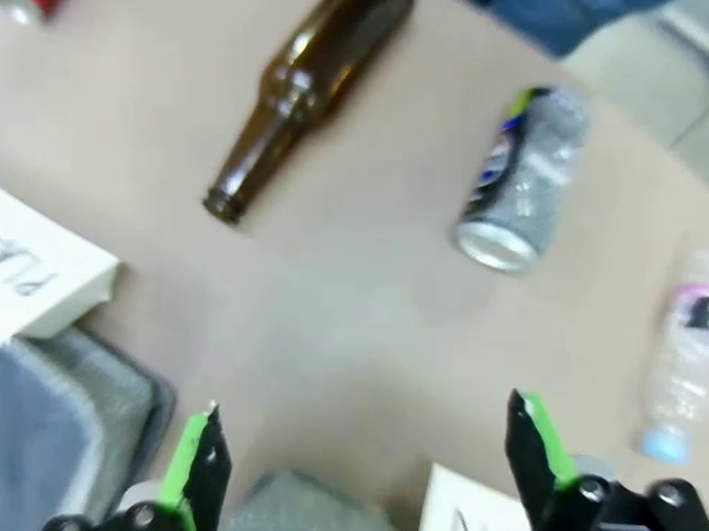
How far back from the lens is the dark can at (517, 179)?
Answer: about 0.293 metres
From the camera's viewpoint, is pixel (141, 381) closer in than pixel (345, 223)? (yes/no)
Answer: yes
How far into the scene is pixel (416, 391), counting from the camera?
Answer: about 0.315 metres
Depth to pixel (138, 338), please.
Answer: about 0.307 metres
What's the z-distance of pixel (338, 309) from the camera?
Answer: about 0.318 metres
